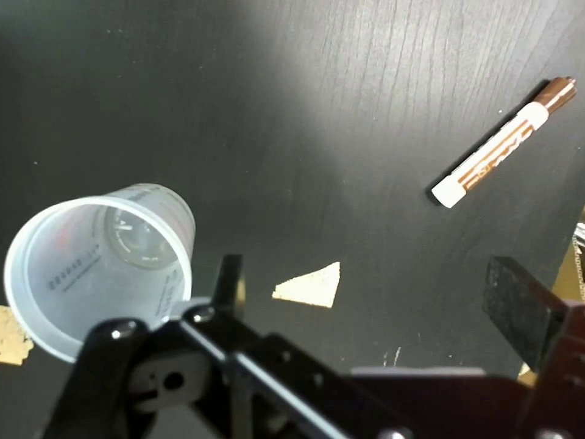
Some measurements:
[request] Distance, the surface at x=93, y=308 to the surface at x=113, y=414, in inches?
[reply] 8.2
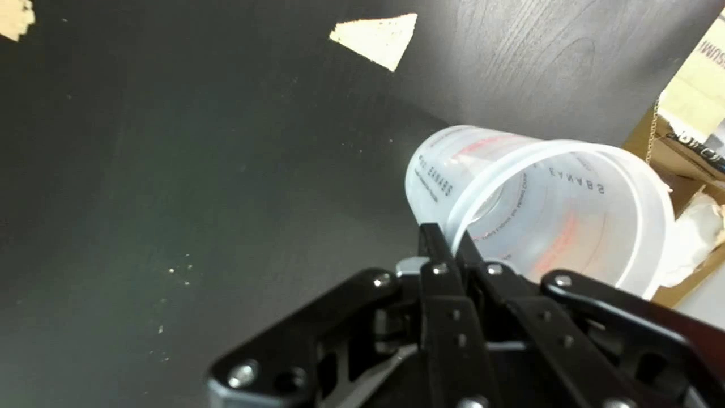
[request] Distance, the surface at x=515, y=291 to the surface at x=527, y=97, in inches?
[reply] 8.7
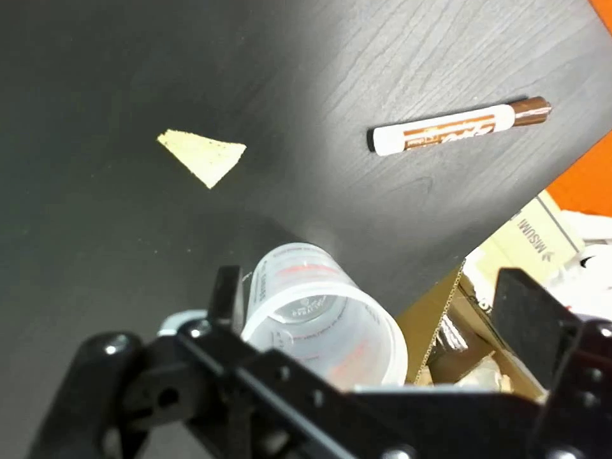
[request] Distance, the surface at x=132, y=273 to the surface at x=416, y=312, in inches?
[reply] 17.8
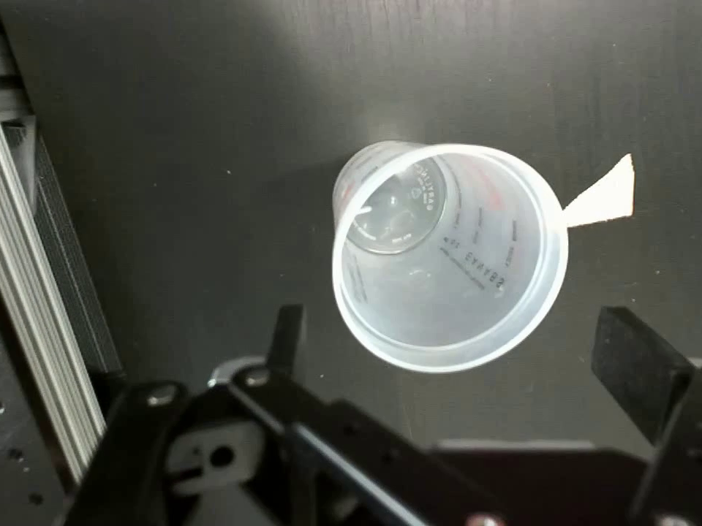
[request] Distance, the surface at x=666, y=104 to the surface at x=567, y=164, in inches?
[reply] 2.6
